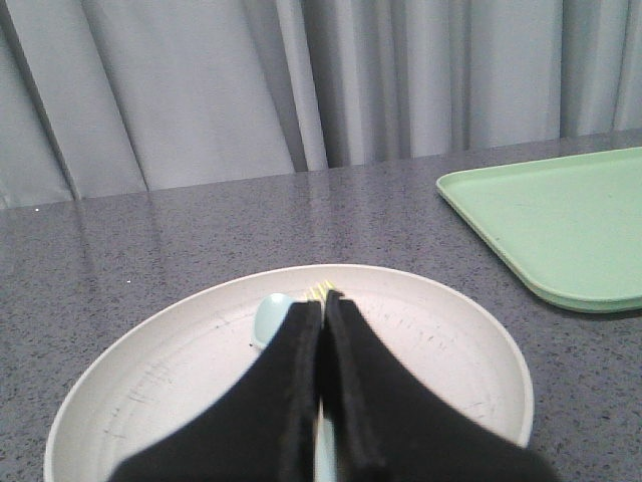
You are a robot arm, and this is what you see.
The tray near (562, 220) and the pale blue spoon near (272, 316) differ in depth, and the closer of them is the pale blue spoon.
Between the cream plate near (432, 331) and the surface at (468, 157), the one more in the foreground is the cream plate near (432, 331).
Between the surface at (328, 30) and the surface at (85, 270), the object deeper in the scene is the surface at (328, 30).
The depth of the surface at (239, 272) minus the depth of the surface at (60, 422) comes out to 7.1in.
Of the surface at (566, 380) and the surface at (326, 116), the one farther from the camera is the surface at (326, 116).
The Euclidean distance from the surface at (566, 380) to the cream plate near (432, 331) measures 2.6in.
